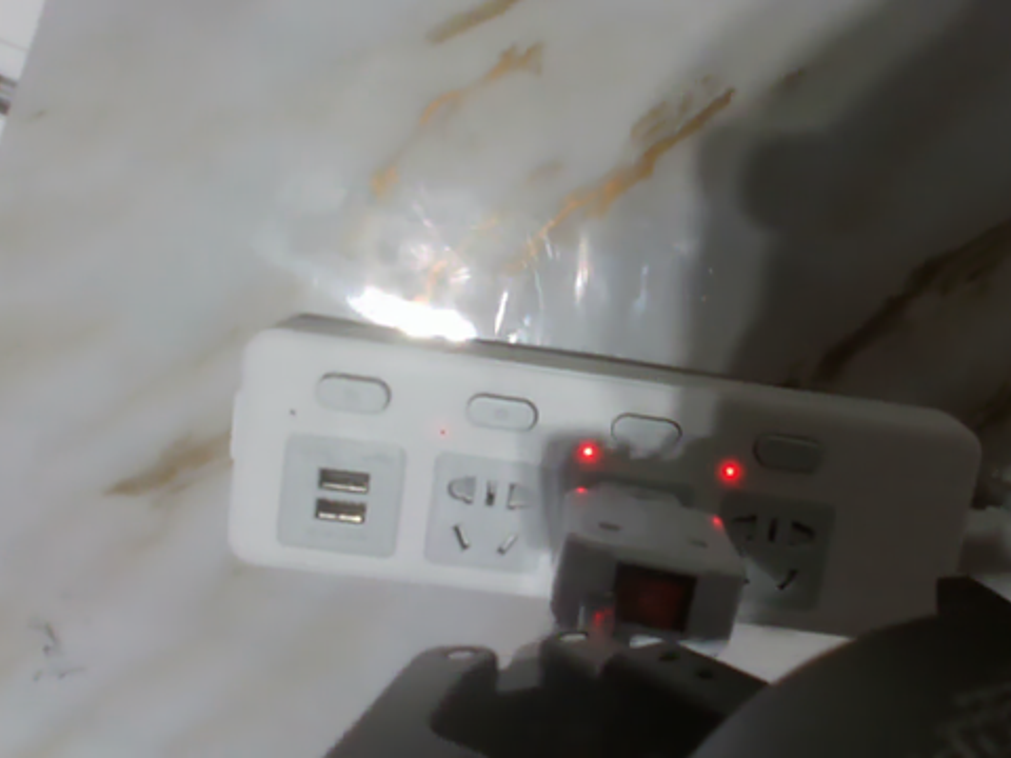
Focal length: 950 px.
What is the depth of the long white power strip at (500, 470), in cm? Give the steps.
Physical size ≈ 21.3 cm
Edge pixels: (233, 432), (960, 537)
Size in the image = √((960 − 233)² + (537 − 432)²) = 735 px
Distance from the camera = focal length × physical size ÷ size in the image = 950 × 21.3 ÷ 735 = 27.5 cm
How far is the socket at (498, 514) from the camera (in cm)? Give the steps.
Physical size ≈ 3.3 cm
Edge pixels: (432, 507), (545, 520)
Size in the image = √((545 − 432)² + (520 − 507)²) = 114 px
Distance from the camera = focal length × physical size ÷ size in the image = 950 × 3.3 ÷ 114 = 27.5 cm
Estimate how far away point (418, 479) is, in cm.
27.2
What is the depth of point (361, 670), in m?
0.315
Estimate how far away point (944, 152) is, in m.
0.297
